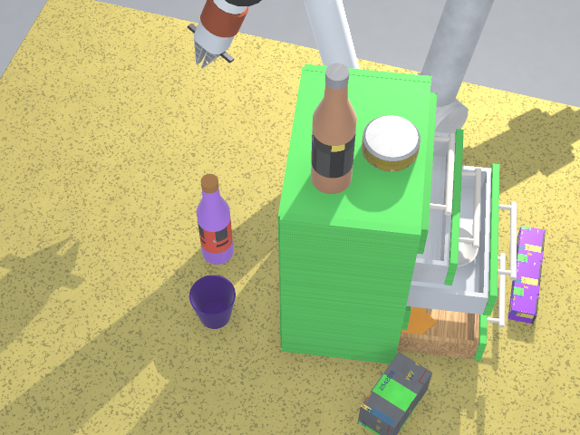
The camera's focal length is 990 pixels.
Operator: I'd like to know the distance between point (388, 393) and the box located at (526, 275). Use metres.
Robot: About 0.37 m.
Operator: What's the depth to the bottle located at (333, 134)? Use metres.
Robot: About 1.33 m.
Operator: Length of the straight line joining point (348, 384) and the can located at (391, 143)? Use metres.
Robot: About 0.50 m.
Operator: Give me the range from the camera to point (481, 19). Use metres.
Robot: About 1.69 m.
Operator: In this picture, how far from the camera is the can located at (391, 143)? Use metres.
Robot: About 1.45 m.
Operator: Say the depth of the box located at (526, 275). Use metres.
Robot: About 1.82 m.
